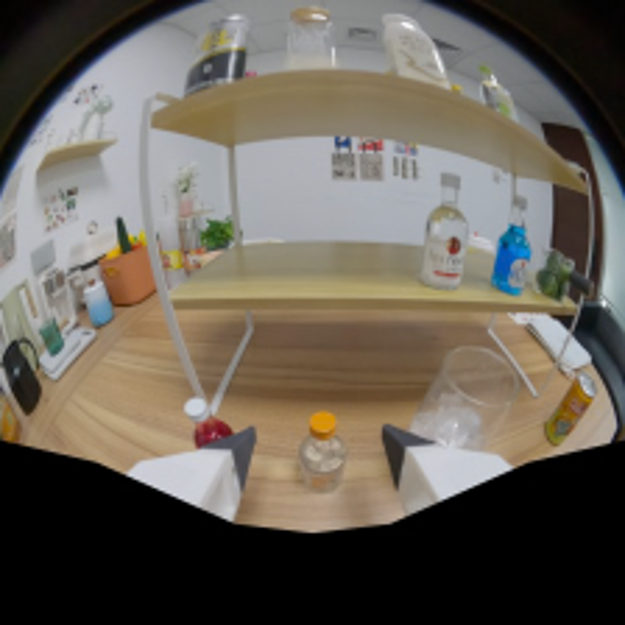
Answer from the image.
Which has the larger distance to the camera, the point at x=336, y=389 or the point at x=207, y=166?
Of the point at x=336, y=389 and the point at x=207, y=166, the more distant from the viewpoint is the point at x=207, y=166.
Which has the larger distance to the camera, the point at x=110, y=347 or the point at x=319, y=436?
Of the point at x=110, y=347 and the point at x=319, y=436, the more distant from the viewpoint is the point at x=110, y=347.
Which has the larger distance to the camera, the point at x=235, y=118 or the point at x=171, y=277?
Of the point at x=235, y=118 and the point at x=171, y=277, the more distant from the viewpoint is the point at x=171, y=277.
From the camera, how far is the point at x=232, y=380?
From the viewpoint of this photo, the point at x=232, y=380 is 321 mm away.
